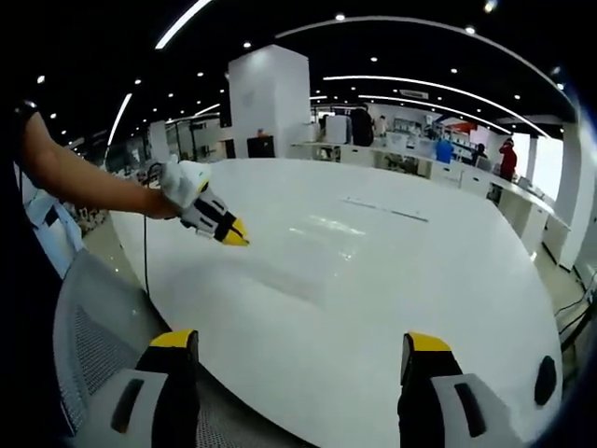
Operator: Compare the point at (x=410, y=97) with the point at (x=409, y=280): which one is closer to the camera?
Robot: I'd say the point at (x=409, y=280).
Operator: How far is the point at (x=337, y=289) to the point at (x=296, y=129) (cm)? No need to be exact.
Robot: roughly 310 cm
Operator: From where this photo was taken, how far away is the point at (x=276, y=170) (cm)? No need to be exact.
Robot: 106 cm or so.
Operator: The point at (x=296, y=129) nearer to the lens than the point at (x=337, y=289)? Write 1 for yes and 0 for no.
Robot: 0
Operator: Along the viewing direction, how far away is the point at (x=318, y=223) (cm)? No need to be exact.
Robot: Its depth is about 50 cm.
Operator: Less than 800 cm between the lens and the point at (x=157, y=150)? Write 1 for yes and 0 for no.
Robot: 1
